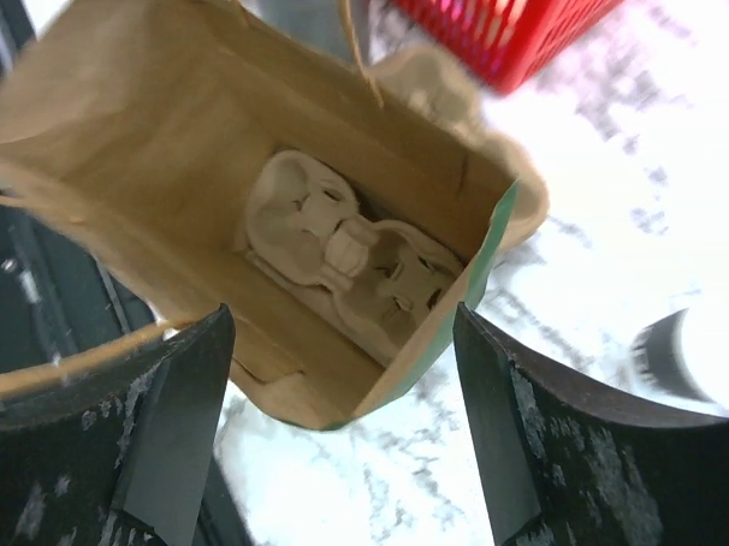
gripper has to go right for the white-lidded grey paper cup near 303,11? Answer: No
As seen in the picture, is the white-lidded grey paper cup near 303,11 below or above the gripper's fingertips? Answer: Above.
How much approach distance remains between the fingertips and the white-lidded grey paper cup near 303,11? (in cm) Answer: 32.4 centimeters.
